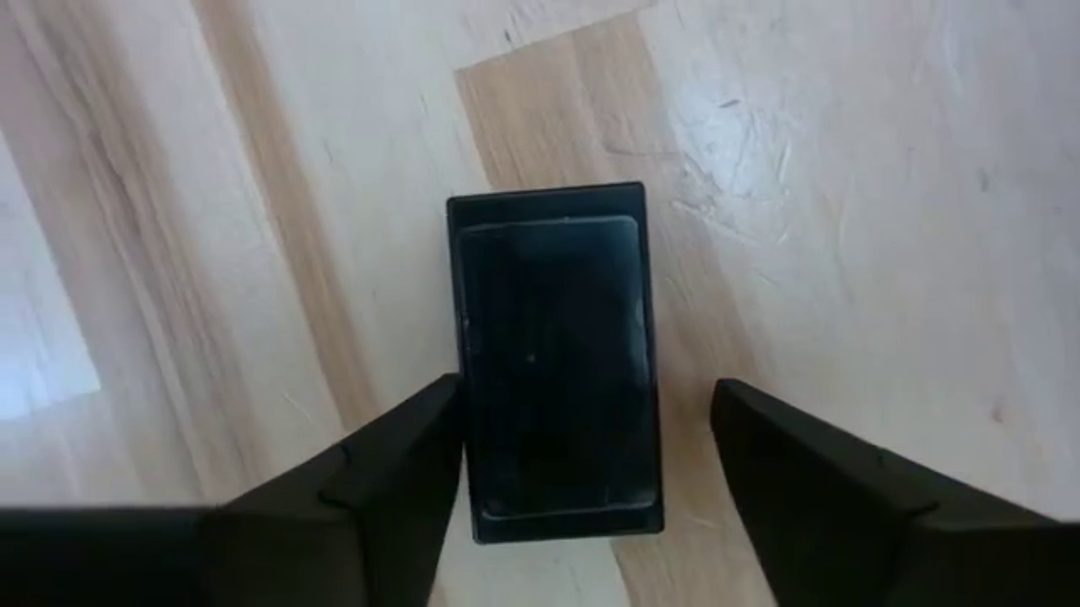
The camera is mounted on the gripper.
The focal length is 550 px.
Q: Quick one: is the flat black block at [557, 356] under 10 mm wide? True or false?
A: false
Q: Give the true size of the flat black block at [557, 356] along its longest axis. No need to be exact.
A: 53 mm
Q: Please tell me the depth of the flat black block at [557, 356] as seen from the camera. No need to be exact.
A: 83 mm
